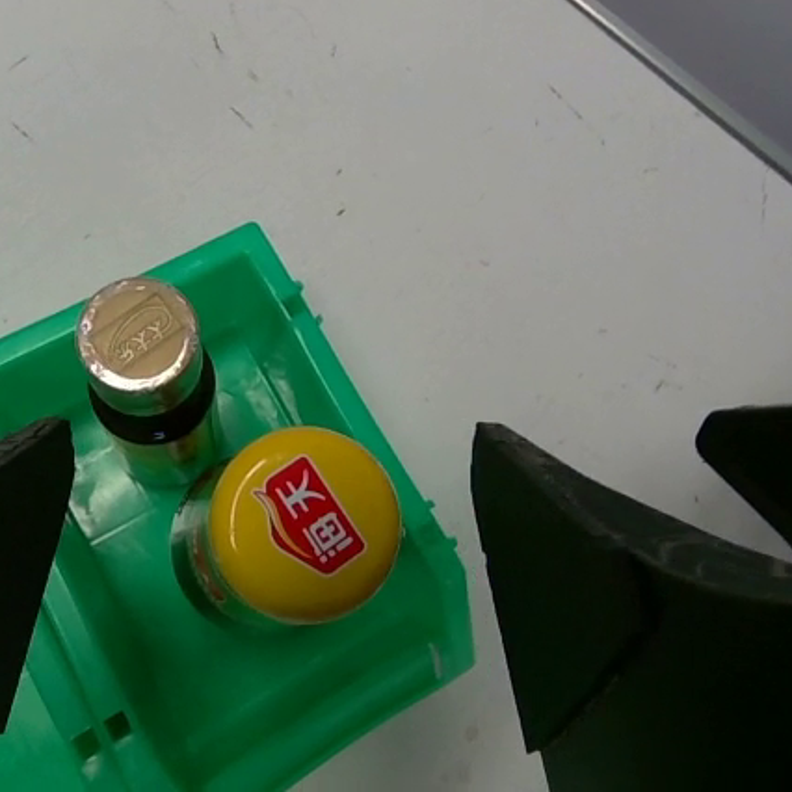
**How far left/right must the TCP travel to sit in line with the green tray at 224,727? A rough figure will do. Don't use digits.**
Two centimetres to the left

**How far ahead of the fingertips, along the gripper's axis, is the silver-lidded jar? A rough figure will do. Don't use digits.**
Two centimetres

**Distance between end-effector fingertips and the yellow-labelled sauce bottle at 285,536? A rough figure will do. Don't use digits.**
Three centimetres

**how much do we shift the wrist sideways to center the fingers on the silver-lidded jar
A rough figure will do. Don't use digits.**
Three centimetres to the left

